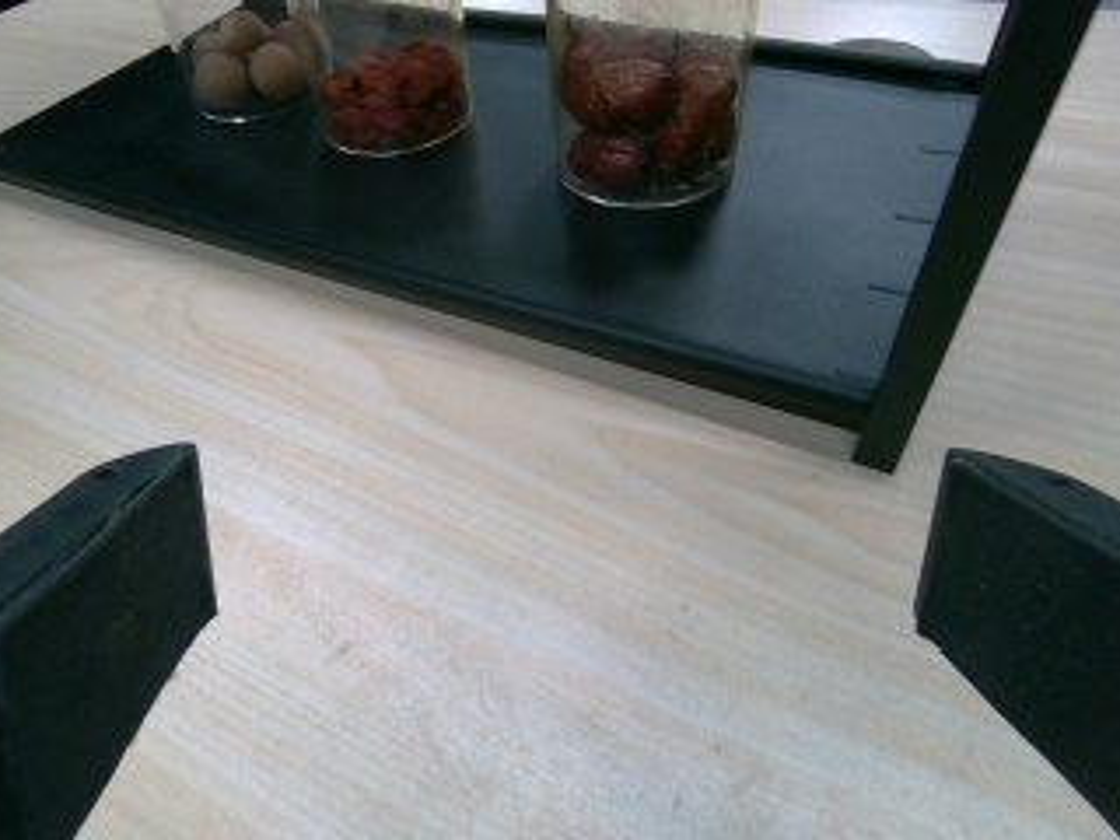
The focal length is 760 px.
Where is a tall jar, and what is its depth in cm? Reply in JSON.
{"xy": [652, 57], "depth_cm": 22.5}
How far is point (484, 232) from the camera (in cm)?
25.8
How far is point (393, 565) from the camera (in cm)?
18.0
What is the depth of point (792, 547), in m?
0.173
